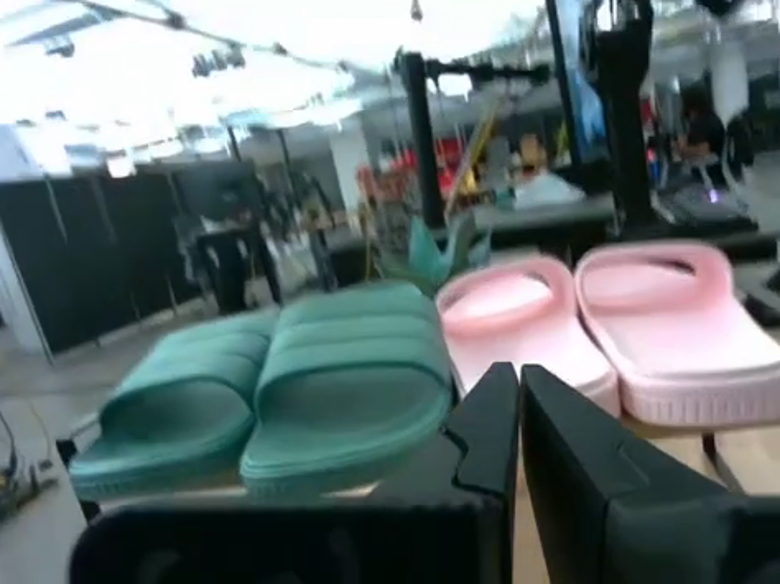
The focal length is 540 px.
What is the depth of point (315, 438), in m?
0.280
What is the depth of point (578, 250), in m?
1.293
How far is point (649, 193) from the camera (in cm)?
68.5
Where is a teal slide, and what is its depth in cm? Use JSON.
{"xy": [356, 384], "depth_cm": 30.4}
